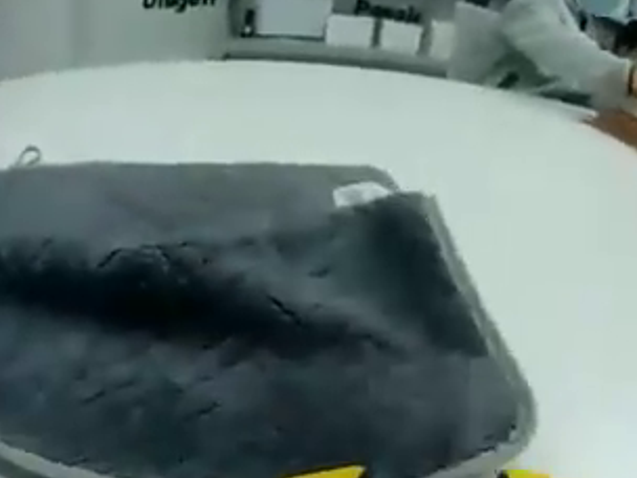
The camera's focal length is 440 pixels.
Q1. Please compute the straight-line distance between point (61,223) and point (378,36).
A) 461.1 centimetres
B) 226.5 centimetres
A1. B

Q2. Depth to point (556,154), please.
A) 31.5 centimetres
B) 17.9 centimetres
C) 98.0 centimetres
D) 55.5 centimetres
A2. D

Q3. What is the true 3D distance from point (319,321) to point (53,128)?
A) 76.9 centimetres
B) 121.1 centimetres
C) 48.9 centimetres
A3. C

